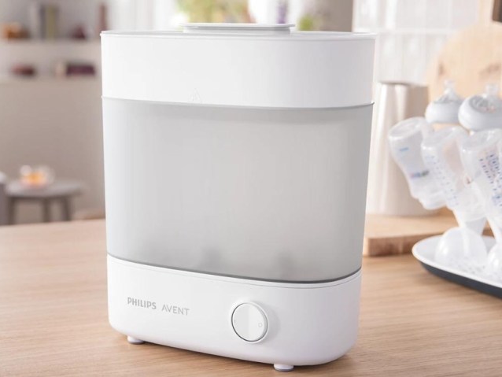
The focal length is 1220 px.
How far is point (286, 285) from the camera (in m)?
1.262
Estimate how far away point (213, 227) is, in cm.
129.8
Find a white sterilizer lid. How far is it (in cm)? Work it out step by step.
Location: (240, 66)
Opposite edges: (103, 64), (372, 68)
Span in the image = √((372 - 103)² + (68 - 64)²) = 269 px
Real span ≈ 27.5 cm
Depth = focal length · real span / span in the image = 1220 · 27.5 / 269 = 124.7 cm
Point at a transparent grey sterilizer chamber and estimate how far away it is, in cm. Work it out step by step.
Location: (238, 187)
Opposite edges: (105, 175), (363, 199)
Span in the image = √((363 - 105)² + (199 - 175)²) = 259 px
Real span ≈ 27.3 cm
Depth = focal length · real span / span in the image = 1220 · 27.3 / 259 = 128.6 cm
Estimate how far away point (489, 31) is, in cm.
181.1
